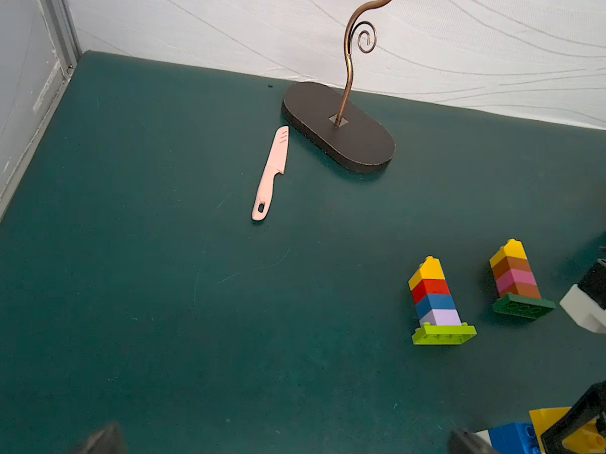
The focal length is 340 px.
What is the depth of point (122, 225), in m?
0.42
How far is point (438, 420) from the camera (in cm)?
35.4
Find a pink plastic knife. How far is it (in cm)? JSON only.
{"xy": [278, 149], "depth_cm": 53.1}
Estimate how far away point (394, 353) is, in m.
0.39
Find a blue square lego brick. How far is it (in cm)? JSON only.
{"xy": [433, 301], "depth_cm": 39.7}
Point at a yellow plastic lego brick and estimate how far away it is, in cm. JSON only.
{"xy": [585, 442], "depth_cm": 26.0}
